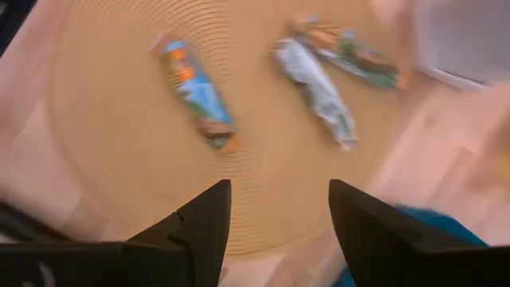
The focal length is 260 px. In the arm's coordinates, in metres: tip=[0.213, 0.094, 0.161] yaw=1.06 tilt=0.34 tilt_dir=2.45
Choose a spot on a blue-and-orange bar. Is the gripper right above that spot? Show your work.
Blue-and-orange bar: pixel (199, 95)
Where the gripper would land: (256, 158)
Gap right in the picture ≈ -0.056 m
Gap up in the picture ≈ 0.063 m
Picture right, in the arm's axes = (cos(yaw), sin(yaw)) = (cos(1.06), sin(1.06)) = (0.489, 0.872)
Picture up, in the arm's axes = (-sin(yaw), cos(yaw)) = (-0.872, 0.489)
Move = gap right × picture right + gap up × picture up = -0.056 × (0.489, 0.872) + 0.063 × (-0.872, 0.489) = (-0.082, -0.018) m
New position = tip + move = (0.213, 0.094) + (-0.082, -0.018) = (0.131, 0.076) m
Distance to move = √((-0.082)² + (-0.018)²) = 0.084 m
Lined up (within 0.02 m)? 0.084 ≥ 0.02, so no
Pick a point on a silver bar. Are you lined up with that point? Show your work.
Silver bar: pixel (314, 84)
Where the gripper would land: (256, 158)
Gap right in the picture ≈ 0.057 m
Gap up in the picture ≈ 0.074 m
Picture right, in the arm's axes = (cos(yaw), sin(yaw)) = (cos(1.06), sin(1.06)) = (0.489, 0.872)
Picture up, in the arm's axes = (-sin(yaw), cos(yaw)) = (-0.872, 0.489)
Move = gap right × picture right + gap up × picture up = 0.057 × (0.489, 0.872) + 0.074 × (-0.872, 0.489) = (-0.037, 0.086) m
New position = tip + move = (0.213, 0.094) + (-0.037, 0.086) = (0.176, 0.180) m
Distance to move = √((-0.037)² + 0.086²) = 0.094 m
Lined up (within 0.02 m)? 0.094 ≥ 0.02, so no
